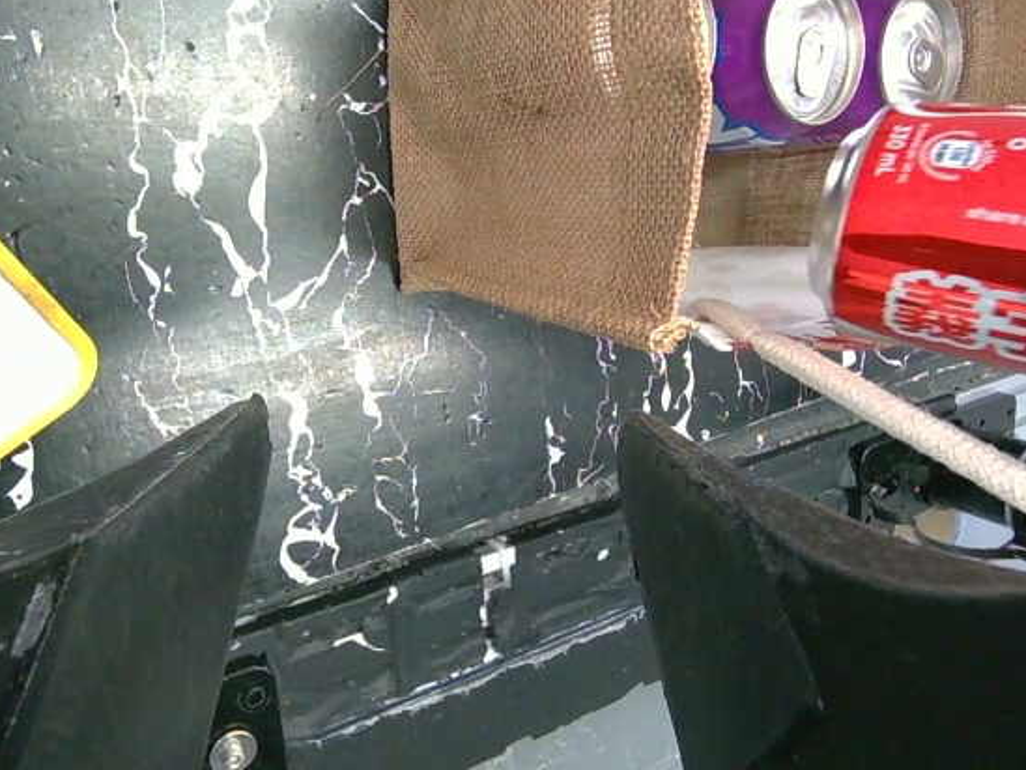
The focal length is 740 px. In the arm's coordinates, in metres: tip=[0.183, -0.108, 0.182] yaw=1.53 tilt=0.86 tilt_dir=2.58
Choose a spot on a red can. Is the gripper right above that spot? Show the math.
Red can: pixel (937, 223)
Where the gripper would land: (238, 317)
Offset right in the image ≈ 0.113 m
Offset up in the image ≈ 0.040 m
Image right, in the arm's axes = (cos(yaw), sin(yaw)) = (cos(1.53), sin(1.53)) = (0.041, 0.999)
Image up, in the arm's axes = (-sin(yaw), cos(yaw)) = (-0.999, 0.041)
Move = offset right × image right + offset up × image up = 0.113 × (0.041, 0.999) + 0.040 × (-0.999, 0.041) = (-0.035, 0.115) m
New position = tip + move = (0.183, -0.108) + (-0.035, 0.115) = (0.148, 0.007) m
Length of the move = √((-0.035)² + 0.115²) = 0.120 m
Lined up (within 0.02 m)? 0.120 ≥ 0.02, so no
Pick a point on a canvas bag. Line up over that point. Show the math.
Canvas bag: pixel (559, 199)
Where the gripper would land: (238, 317)
Offset right in the image ≈ 0.074 m
Offset up in the image ≈ 0.046 m
Image right, in the arm's axes = (cos(yaw), sin(yaw)) = (cos(1.53), sin(1.53)) = (0.041, 0.999)
Image up, in the arm's axes = (-sin(yaw), cos(yaw)) = (-0.999, 0.041)
Move = offset right × image right + offset up × image up = 0.074 × (0.041, 0.999) + 0.046 × (-0.999, 0.041) = (-0.043, 0.076) m
New position = tip + move = (0.183, -0.108) + (-0.043, 0.076) = (0.140, -0.032) m
Length of the move = √((-0.043)² + 0.076²) = 0.087 m
Lined up before the move (within 0.02 m)? 0.087 ≥ 0.02, so no
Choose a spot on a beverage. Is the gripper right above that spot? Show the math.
Beverage: pixel (791, 45)
Where the gripper would land: (238, 317)
Offset right in the image ≈ 0.169 m
Offset up in the image ≈ 0.101 m
Image right, in the arm's axes = (cos(yaw), sin(yaw)) = (cos(1.53), sin(1.53)) = (0.041, 0.999)
Image up, in the arm's axes = (-sin(yaw), cos(yaw)) = (-0.999, 0.041)
Move = offset right × image right + offset up × image up = 0.169 × (0.041, 0.999) + 0.101 × (-0.999, 0.041) = (-0.094, 0.173) m
New position = tip + move = (0.183, -0.108) + (-0.094, 0.173) = (0.089, 0.065) m
Length of the move = √((-0.094)² + 0.173²) = 0.197 m
Lined up (within 0.02 m)? 0.197 ≥ 0.02, so no
